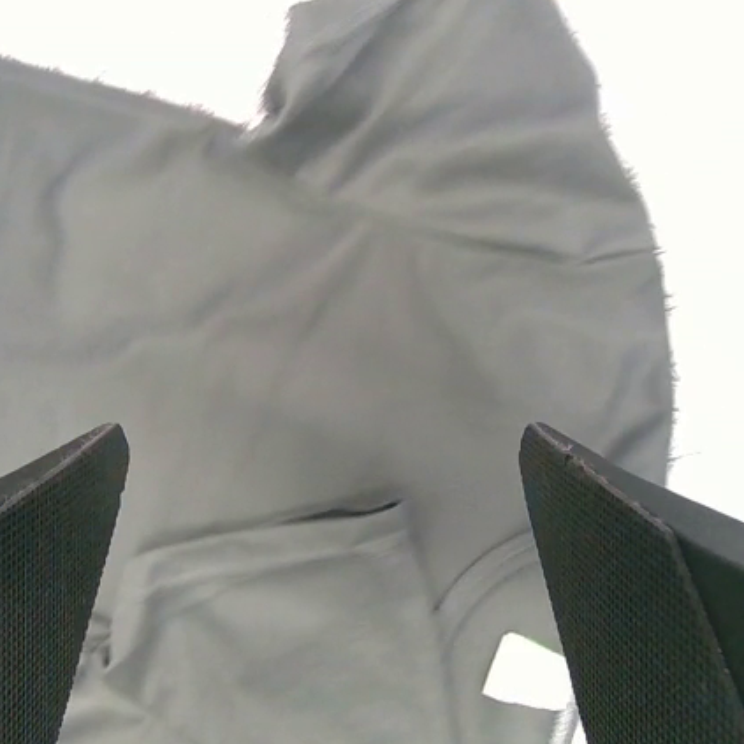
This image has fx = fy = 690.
Looking down the gripper's axis, how far ahead of the tips is the creased t-shirt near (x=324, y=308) (metres)? Reply in plain English.
Approximately 0.128 m.
